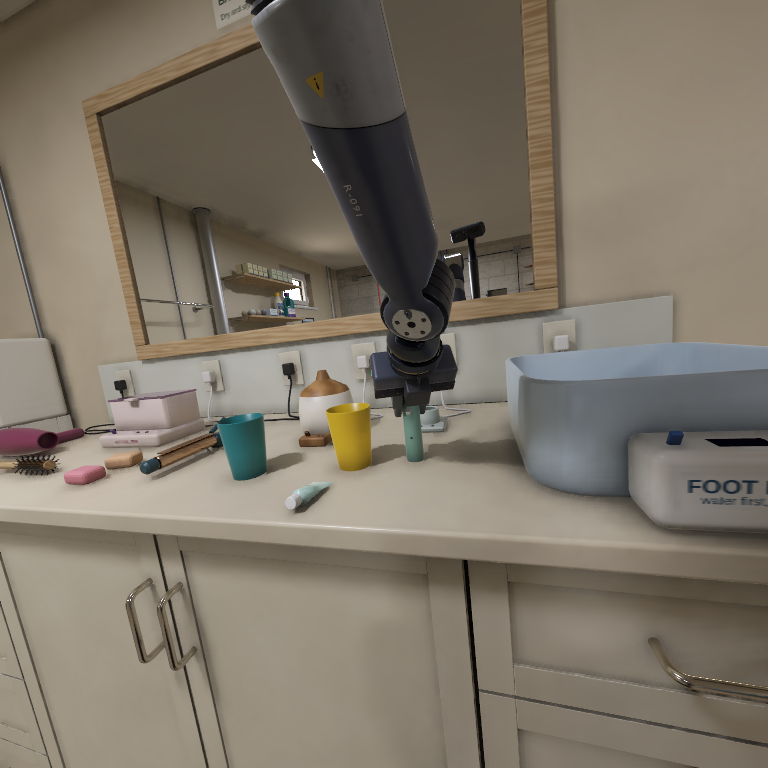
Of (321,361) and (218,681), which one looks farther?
(321,361)

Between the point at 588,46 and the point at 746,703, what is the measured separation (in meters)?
1.094

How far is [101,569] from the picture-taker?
536mm

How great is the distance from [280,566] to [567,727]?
1.218 ft

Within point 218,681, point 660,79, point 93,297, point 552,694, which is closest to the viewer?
point 552,694

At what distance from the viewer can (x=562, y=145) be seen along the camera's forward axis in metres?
0.731

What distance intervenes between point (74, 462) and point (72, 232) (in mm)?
937

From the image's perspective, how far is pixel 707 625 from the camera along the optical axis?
303 mm

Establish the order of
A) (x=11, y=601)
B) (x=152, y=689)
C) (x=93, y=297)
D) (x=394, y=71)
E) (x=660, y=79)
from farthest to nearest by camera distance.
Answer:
(x=93, y=297) > (x=660, y=79) > (x=11, y=601) > (x=152, y=689) > (x=394, y=71)

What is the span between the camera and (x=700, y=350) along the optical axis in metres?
0.547

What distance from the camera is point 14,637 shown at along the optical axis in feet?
2.100

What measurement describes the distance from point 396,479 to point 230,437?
0.264 m

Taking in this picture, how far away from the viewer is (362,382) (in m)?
0.943

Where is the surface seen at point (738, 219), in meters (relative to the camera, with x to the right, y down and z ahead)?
(0.735, -0.341, 0.671)

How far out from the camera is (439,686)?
39.0cm

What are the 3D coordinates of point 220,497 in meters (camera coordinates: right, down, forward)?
(-0.235, 0.163, 0.464)

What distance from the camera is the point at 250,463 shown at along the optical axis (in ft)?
1.690

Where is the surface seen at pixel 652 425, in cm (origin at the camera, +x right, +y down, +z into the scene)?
(27.1, 4.2, 32.6)

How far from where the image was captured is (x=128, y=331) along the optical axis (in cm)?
116.9

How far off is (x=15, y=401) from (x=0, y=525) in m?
0.860

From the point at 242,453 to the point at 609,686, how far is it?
527 millimetres

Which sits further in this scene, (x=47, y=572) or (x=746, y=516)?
(x=47, y=572)

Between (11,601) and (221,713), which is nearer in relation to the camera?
(221,713)
